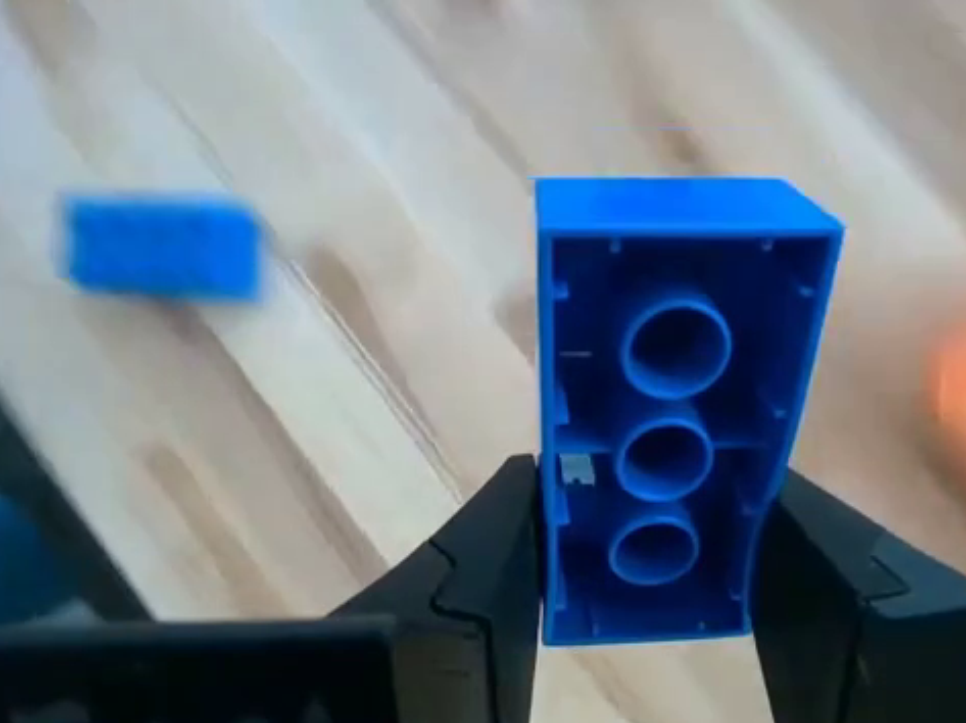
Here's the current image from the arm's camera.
Q: Need to know how long the blue block @ (685, 262) is before moving on. I need it in mm. No need to be exact. Leave out the unit.
A: 65
Q: Width across the blue block @ (685, 262), please. I need it in mm. No need to be exact. Leave out the unit.
A: 31
Q: Where along the depth axis is the blue block @ (685, 262), counting from the camera? I need it in mm. No need to be exact. Leave out the unit.
A: 77
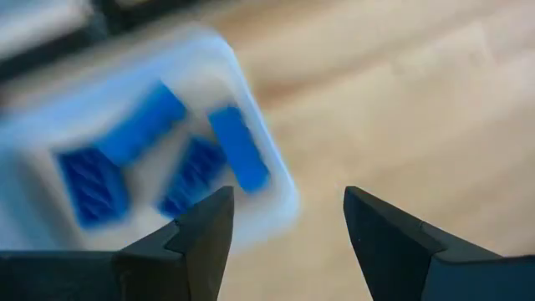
Q: Where along the depth axis is the blue block @ (229, 126), counting from the camera? I need it in mm. No need to be exact. Leave out the unit.
A: 191
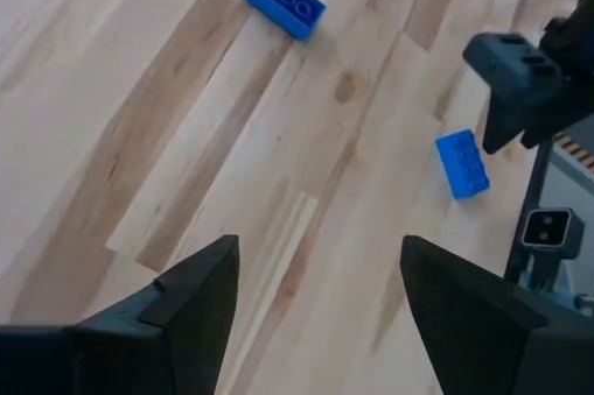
Q: Where along the depth axis is the blue block @ (288, 5), counting from the camera? I need it in mm. No need to be exact. Leave out the unit.
A: 325
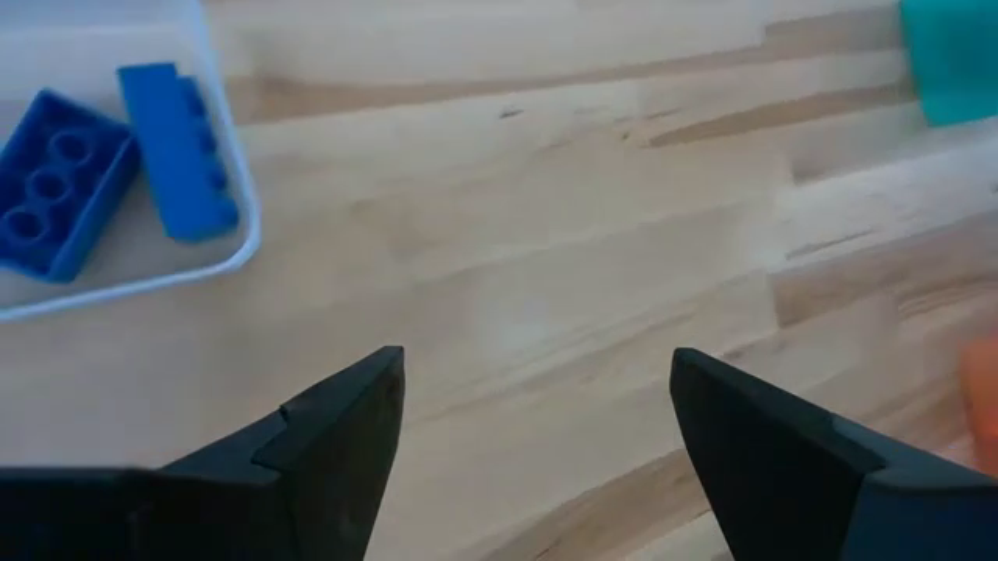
Q: Where along the depth axis is the blue block @ (70, 150), counting from the camera? I need it in mm. No need to be exact. Leave out the unit.
A: 186
